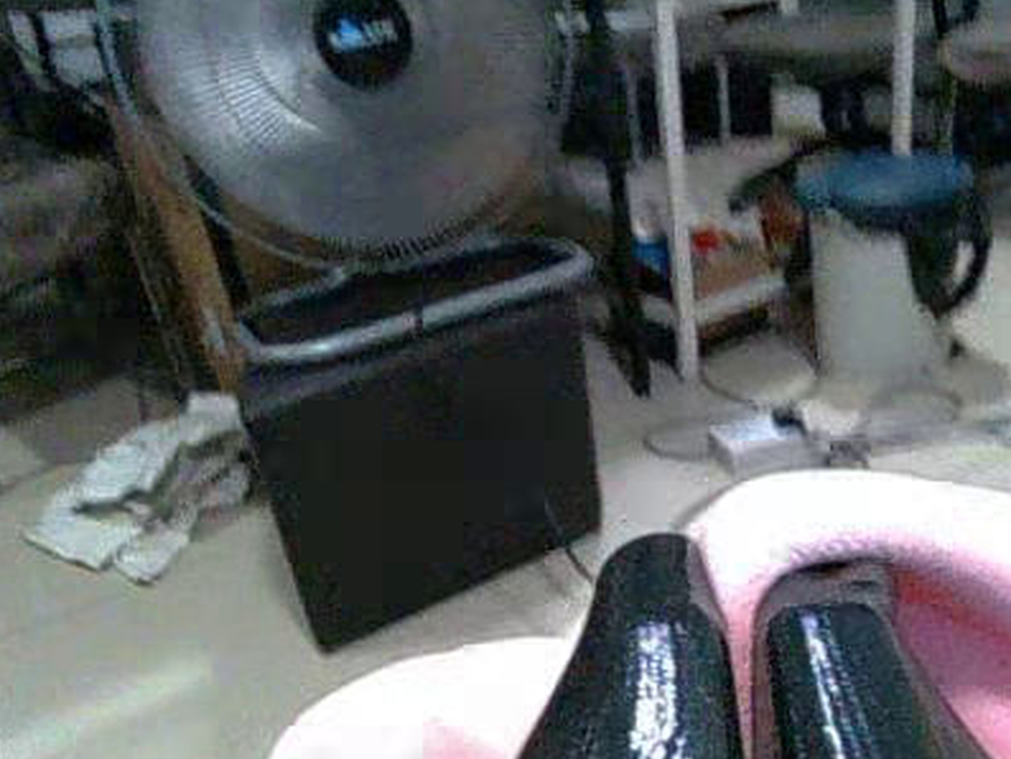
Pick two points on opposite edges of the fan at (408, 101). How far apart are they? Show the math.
True span ≈ 43.0 cm
Edges: (120, 101), (566, 101)
Span in the image = 566 - 120 = 446 px
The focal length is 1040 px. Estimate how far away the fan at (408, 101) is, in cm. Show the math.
Depth = focal length × true span / span in the image = 1040 × 43.0 / 446 = 100.3 cm
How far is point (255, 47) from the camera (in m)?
0.960
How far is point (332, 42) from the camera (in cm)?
96.3
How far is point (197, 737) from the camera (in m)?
1.020
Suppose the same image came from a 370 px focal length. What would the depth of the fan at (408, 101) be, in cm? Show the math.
Depth = focal length × true span / span in the image = 370 × 43.0 / 446 = 35.7 cm
